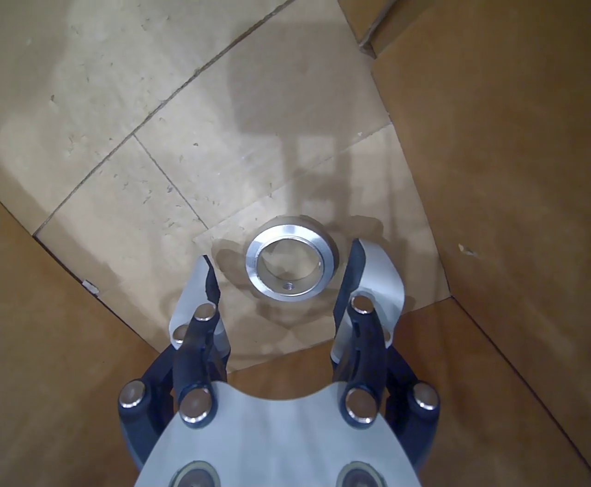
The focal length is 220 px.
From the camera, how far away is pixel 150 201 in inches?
5.04

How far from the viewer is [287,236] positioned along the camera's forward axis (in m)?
0.125

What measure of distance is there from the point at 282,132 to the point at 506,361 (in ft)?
0.520

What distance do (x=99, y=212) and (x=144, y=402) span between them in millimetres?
121

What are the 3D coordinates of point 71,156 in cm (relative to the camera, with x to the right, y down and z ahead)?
(-12.5, -4.7, 11.7)

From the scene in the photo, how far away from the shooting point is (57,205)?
131 millimetres

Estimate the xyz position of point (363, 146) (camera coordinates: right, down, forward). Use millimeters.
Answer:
(35, -46, 110)

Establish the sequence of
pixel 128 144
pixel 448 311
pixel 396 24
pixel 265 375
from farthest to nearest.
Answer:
pixel 265 375 → pixel 448 311 → pixel 128 144 → pixel 396 24

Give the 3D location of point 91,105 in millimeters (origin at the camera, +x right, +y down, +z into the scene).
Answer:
(-103, -68, 106)

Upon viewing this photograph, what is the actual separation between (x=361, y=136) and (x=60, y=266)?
8.35 inches

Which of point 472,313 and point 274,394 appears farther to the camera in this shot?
point 274,394

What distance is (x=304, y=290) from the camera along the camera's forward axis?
0.139 metres

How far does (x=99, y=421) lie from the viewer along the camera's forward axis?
0.126m

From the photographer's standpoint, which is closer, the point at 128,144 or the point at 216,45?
the point at 216,45

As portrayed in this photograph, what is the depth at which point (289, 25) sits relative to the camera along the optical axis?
9.0 cm

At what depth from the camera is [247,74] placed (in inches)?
3.89

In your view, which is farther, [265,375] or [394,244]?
[265,375]

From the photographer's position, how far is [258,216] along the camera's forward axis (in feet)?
0.424

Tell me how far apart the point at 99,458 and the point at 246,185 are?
180mm

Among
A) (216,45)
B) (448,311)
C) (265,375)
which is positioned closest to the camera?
(216,45)

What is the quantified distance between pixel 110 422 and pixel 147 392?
11.9 cm

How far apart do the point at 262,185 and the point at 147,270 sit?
3.93 inches

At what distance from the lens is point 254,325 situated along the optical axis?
0.164 meters
